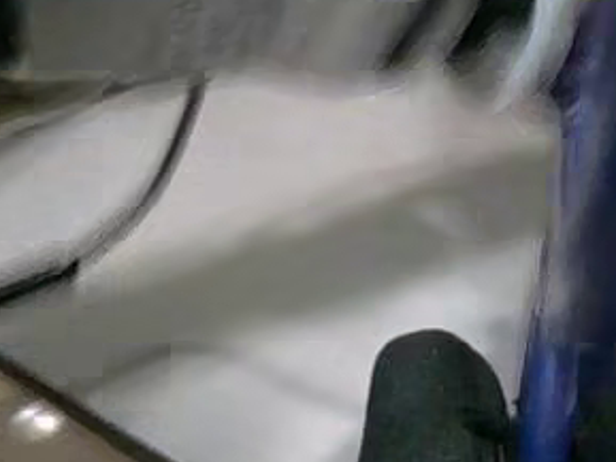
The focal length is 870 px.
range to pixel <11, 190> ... 42 centimeters.
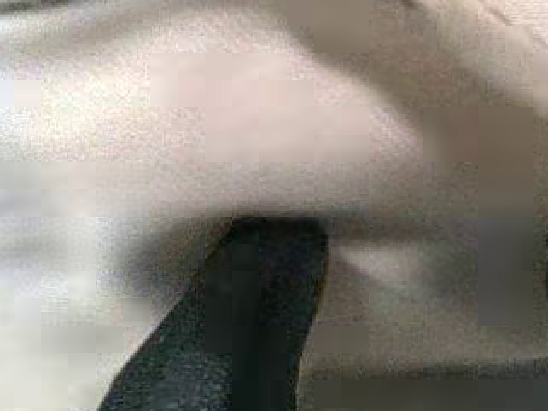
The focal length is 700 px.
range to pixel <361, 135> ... 8 centimeters.
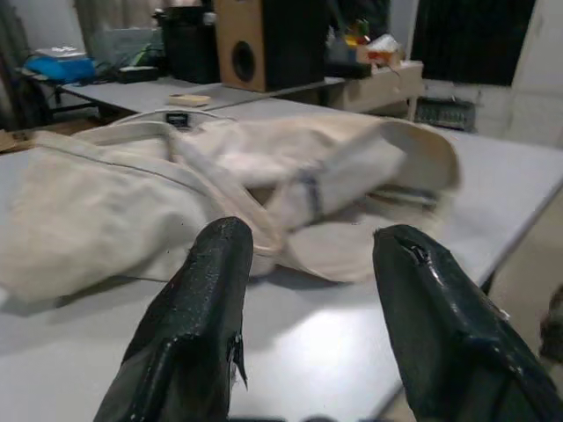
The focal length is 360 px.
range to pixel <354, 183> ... 31 centimeters.
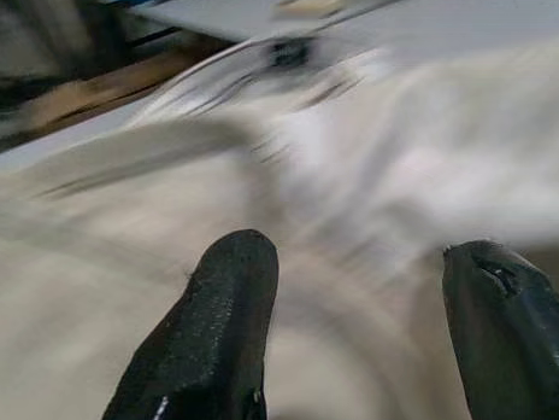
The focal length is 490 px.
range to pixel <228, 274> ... 8 centimeters.
